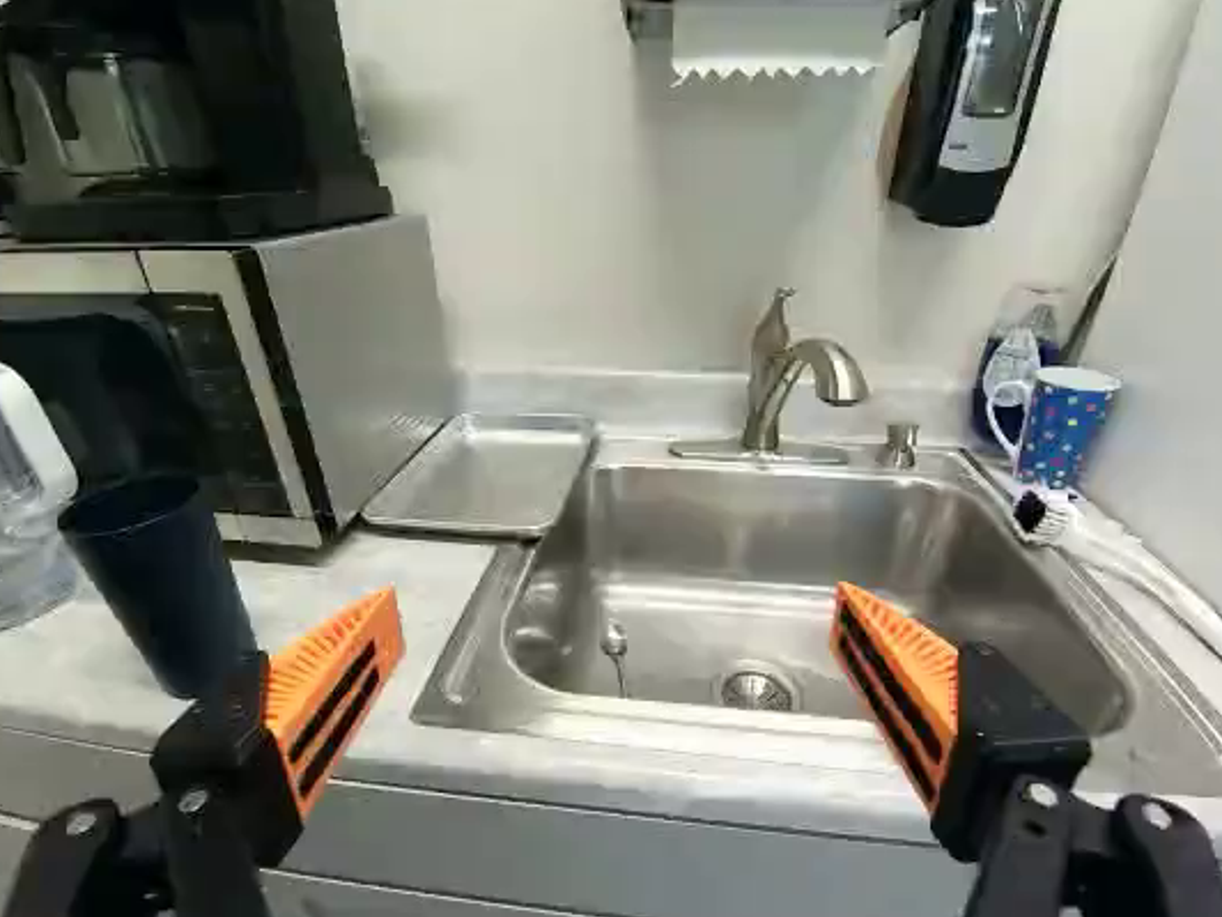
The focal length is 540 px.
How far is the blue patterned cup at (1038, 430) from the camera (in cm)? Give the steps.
Physical span: about 13.6 cm
Edges: (1019, 478), (1065, 367)
Apparent span = sqrt((1065 - 1019)^2 + (478 - 367)^2) = 120 px
Depth = focal length * physical span / apparent span = 540 * 13.6 / 120 = 61.2 cm
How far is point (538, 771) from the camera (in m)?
0.363
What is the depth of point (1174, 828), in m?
0.092
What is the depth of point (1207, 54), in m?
0.504
